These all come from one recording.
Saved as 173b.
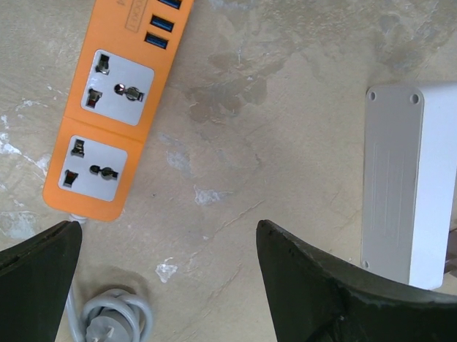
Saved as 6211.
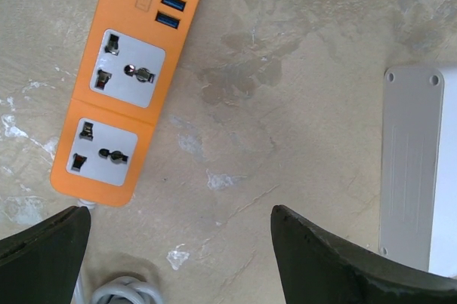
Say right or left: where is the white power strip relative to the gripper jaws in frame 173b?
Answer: right
